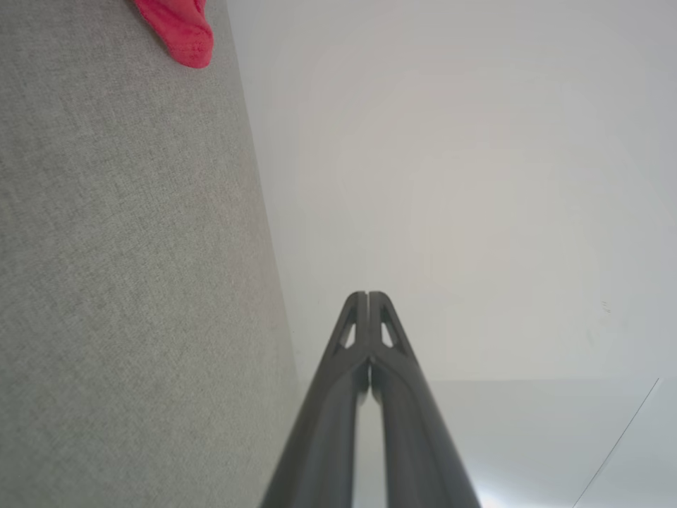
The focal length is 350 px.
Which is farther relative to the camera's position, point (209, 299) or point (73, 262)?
point (209, 299)

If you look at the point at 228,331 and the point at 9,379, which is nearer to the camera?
the point at 9,379

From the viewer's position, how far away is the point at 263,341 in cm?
38.6

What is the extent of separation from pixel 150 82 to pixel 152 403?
0.187 m

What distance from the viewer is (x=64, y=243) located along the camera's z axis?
15.6 centimetres

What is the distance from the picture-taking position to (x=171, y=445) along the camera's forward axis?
22.5cm

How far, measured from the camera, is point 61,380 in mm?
155

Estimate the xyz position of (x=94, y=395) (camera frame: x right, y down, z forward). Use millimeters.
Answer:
(-114, 67, 172)

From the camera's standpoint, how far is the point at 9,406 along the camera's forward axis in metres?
0.136

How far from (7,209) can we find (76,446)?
10.7 cm

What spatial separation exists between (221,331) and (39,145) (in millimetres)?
181

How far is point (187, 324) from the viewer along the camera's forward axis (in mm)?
240

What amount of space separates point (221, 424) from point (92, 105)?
0.237 metres

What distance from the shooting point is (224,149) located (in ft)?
0.997

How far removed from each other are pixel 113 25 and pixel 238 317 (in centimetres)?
22.5

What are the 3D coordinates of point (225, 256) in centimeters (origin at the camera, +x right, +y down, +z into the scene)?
(-9.2, 0.2, 29.5)

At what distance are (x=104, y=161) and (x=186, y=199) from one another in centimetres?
6.7

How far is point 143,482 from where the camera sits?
20.3cm

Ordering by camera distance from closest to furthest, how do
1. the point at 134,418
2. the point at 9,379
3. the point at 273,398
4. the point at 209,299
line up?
1. the point at 9,379
2. the point at 134,418
3. the point at 209,299
4. the point at 273,398

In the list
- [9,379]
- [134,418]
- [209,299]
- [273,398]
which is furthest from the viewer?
[273,398]

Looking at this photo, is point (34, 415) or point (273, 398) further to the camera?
point (273, 398)

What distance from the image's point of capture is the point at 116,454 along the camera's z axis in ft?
0.603

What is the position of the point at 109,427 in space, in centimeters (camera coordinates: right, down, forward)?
(-11.3, 8.6, 18.0)
